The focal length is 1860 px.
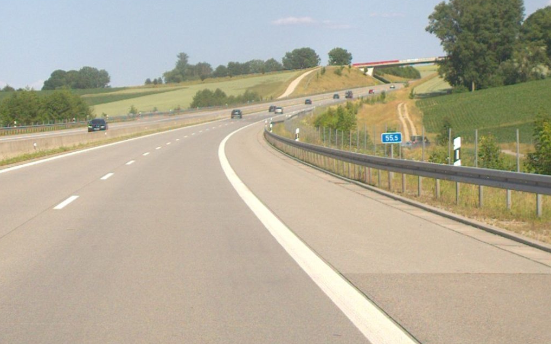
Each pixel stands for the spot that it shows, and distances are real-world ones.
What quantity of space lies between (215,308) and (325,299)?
1455 millimetres

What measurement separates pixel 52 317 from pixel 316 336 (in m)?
2.28

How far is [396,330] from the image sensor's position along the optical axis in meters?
14.2

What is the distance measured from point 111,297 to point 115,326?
2.35m

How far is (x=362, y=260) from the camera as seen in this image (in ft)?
70.5

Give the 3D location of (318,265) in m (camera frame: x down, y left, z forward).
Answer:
(1.03, -0.47, 20.74)

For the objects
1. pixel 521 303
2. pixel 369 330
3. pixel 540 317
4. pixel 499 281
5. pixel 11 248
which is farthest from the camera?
pixel 11 248

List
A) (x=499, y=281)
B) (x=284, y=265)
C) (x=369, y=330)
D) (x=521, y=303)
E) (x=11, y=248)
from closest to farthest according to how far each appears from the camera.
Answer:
1. (x=369, y=330)
2. (x=521, y=303)
3. (x=499, y=281)
4. (x=284, y=265)
5. (x=11, y=248)

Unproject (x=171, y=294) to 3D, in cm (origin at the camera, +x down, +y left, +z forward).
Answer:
(112, 95, 1696)

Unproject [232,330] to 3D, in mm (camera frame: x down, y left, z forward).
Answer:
(1192, 328, 14070)

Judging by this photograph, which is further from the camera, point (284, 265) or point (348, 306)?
point (284, 265)

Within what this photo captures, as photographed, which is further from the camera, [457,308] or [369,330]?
[457,308]

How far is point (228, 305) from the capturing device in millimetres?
16080

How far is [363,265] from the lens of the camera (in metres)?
20.6

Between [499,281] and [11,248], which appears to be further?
[11,248]

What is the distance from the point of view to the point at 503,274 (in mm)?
19725

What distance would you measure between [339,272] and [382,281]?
867 millimetres

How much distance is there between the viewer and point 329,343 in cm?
1340

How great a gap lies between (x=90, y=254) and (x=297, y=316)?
716cm

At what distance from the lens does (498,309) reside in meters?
16.0

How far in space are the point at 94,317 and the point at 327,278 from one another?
14.9ft

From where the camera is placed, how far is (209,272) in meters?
19.4

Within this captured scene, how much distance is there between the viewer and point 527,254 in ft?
74.7
